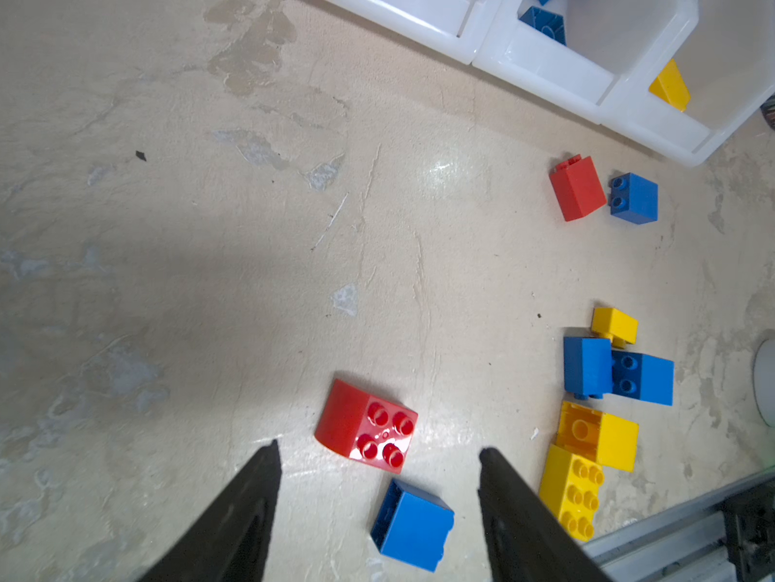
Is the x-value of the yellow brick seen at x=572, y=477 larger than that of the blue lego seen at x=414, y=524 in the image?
yes
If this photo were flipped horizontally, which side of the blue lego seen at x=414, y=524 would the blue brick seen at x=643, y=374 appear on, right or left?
left
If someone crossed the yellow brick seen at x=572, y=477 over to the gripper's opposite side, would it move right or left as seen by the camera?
left
